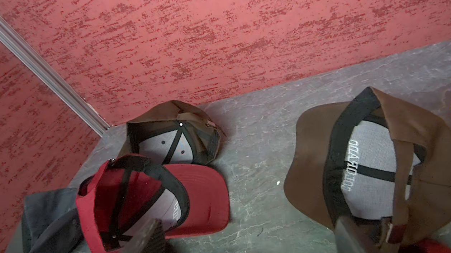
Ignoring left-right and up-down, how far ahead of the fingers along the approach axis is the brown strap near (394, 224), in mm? Approximately 89mm.
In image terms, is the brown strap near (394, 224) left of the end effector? No.
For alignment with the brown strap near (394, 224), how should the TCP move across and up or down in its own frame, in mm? Right by 130mm, down by 111mm.
